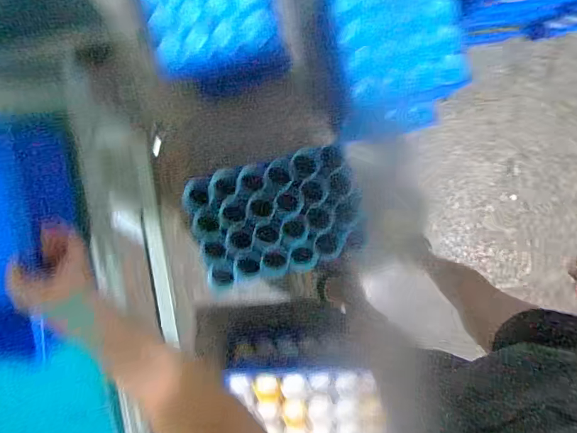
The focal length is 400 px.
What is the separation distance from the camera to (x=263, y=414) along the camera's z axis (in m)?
0.997

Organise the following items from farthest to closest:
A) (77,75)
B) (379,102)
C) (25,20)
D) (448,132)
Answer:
(448,132) → (379,102) → (77,75) → (25,20)

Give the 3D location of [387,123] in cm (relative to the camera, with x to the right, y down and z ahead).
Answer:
(27.6, -26.2, 113.4)

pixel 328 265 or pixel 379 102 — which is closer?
pixel 379 102

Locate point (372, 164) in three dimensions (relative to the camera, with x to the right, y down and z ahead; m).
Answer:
(0.249, -0.154, 1.193)

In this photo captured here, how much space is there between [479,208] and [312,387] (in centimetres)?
78.7

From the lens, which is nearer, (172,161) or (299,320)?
(172,161)

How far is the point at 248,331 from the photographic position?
4.053 feet

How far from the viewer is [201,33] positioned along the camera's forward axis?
3.086 feet

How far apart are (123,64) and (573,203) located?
1.424 meters

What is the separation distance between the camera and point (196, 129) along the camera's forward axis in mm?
1098

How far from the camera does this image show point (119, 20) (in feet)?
3.423

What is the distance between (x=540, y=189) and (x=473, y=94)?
15.17 inches

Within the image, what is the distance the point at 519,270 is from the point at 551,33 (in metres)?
0.720

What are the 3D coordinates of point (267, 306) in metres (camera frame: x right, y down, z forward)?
(-0.065, 0.282, 1.254)

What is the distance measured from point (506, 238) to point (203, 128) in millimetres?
1028

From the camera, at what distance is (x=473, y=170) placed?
1298mm

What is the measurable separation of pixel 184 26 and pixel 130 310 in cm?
85.7

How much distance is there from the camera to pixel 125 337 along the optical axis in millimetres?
1210

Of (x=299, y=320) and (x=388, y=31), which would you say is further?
(x=299, y=320)

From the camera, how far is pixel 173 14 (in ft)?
3.024

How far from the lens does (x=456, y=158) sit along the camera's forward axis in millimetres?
1274

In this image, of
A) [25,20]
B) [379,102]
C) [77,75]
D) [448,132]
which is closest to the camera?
[25,20]
